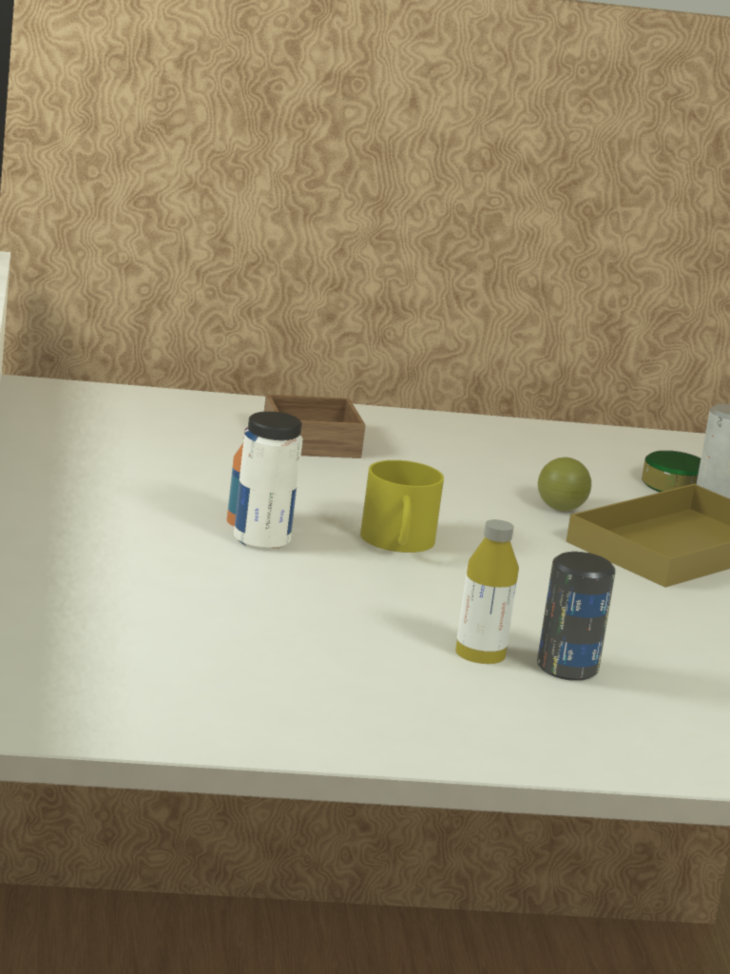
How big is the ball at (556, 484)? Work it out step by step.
Physical size ≈ 6.6 cm
Edge pixels: (537, 484), (591, 484)
Size in pixels = 591 - 537 = 54 px
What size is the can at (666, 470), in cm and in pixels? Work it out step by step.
Physical size ≈ 6.9 cm
Edge pixels: (644, 467), (696, 476)
Size in pixels = √((696 - 644)² + (476 - 467)²) = 53 px
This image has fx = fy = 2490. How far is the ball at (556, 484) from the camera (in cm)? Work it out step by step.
Distance from the camera = focal length × physical size / size in pixels = 2490 × 6.6 / 54 = 304.3 cm
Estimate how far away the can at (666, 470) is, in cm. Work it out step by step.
Distance from the camera = focal length × physical size / size in pixels = 2490 × 6.9 / 53 = 324.2 cm
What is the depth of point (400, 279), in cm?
340.1
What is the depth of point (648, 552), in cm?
288.7
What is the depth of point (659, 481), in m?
3.179
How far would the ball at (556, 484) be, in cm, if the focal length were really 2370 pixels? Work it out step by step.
Distance from the camera = focal length × physical size / size in pixels = 2370 × 6.6 / 54 = 289.7 cm
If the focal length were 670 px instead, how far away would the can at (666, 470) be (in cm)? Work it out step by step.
Distance from the camera = focal length × physical size / size in pixels = 670 × 6.9 / 53 = 87.2 cm
